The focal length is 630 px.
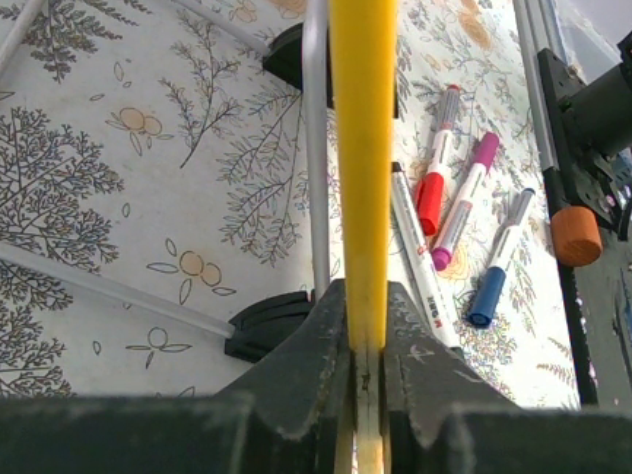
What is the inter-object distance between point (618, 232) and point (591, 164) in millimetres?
59

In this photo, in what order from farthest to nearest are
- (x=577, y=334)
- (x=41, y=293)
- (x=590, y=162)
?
(x=590, y=162) > (x=577, y=334) > (x=41, y=293)

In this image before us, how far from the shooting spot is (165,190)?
23.5cm

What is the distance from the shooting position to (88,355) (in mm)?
189

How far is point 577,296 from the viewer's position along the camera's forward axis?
39.3 cm

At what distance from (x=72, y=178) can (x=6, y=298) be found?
0.156 ft

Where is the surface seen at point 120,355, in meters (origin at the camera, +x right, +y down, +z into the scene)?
(-0.058, 0.035, 0.195)

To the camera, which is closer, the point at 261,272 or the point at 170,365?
the point at 170,365

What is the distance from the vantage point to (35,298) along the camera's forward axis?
0.188 meters

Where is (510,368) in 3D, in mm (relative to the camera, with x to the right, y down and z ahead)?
(99, 67, 313)

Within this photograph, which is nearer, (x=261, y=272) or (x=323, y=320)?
(x=323, y=320)

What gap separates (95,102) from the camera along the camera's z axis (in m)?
0.234

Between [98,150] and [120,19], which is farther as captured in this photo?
[120,19]

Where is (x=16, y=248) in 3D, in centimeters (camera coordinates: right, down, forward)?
(-8.6, 0.3, 19.1)

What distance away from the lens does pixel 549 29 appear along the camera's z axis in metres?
0.641

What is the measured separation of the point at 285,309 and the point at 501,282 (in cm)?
15.3

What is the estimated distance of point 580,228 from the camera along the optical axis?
397mm

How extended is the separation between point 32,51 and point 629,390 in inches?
14.50

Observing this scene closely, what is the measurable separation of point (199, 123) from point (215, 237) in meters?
0.053

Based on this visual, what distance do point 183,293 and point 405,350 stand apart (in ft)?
0.441

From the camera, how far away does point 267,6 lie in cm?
33.3

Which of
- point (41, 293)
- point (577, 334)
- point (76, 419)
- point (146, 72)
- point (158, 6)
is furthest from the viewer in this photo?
point (577, 334)

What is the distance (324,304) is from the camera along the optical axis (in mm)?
124
